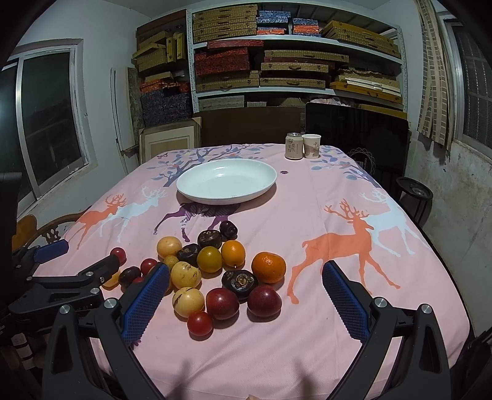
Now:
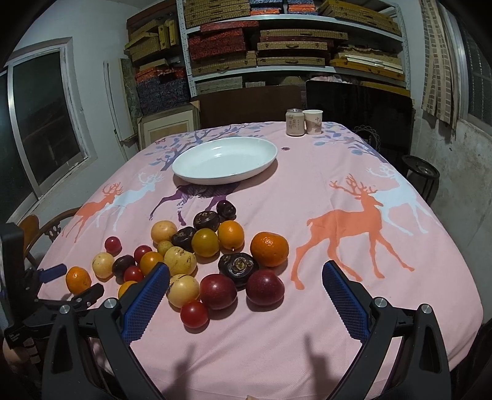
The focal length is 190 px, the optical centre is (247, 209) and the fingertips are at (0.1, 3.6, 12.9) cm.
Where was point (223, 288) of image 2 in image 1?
[226, 300]
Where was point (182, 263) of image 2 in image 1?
[189, 277]
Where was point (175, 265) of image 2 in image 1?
[182, 279]
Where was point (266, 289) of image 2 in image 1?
[265, 302]
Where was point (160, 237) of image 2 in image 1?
[166, 252]
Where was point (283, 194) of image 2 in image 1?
[281, 217]
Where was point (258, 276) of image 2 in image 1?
[259, 290]
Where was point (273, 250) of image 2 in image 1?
[272, 268]
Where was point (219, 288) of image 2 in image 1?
[223, 301]
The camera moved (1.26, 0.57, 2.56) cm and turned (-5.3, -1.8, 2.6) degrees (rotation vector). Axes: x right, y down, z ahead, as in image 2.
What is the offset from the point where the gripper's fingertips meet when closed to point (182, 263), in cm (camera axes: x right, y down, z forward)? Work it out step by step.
Same point in image 1: (189, 277)
Lens distortion: small
Corrected for the turn = (189, 277) rotated by (5.3, 1.8, -2.6) degrees = (200, 260)
Disparity in x = 200 − 182 = 18 px
Pixels from centre = 200 − 247 = -47 px
Depth = (focal length × move right − pixels from centre × move ahead) ÷ disparity = (190 × 1.26 − (-47) × 2.56) ÷ 18 = (239.4 − (-120.32)) ÷ 18 = 359.72 ÷ 18 = 20.0 cm
Right of the camera ≈ -7.3 cm
Down from the camera ≈ 6.1 cm
From the fingertips = (right, down, depth) − fingertips = (-7.3, 6.1, 20.0) − (0.1, 3.6, 12.9) = (-7.4, 2.5, 7.1) cm
If I closed now, would that point be between the fingertips? no
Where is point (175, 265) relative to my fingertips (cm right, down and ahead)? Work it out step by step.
Same point in image 1: (182, 279)
Lens distortion: small
Corrected for the turn = (182, 279) rotated by (5.3, 1.8, -2.6) degrees = (193, 262)
Disparity in x = 193 − 175 = 18 px
Pixels from centre = 193 − 247 = -54 px
Depth = (focal length × move right − pixels from centre × move ahead) ÷ disparity = (190 × 1.26 − (-54) × 2.56) ÷ 18 = (239.4 − (-138.24)) ÷ 18 = 377.64 ÷ 18 = 21.0 cm
Right of the camera ≈ -8.7 cm
Down from the camera ≈ 6.7 cm
From the fingertips = (right, down, depth) − fingertips = (-8.7, 6.7, 21.0) − (0.1, 3.6, 12.9) = (-8.8, 3.1, 8.1) cm
If I closed now, would that point be between the fingertips? no
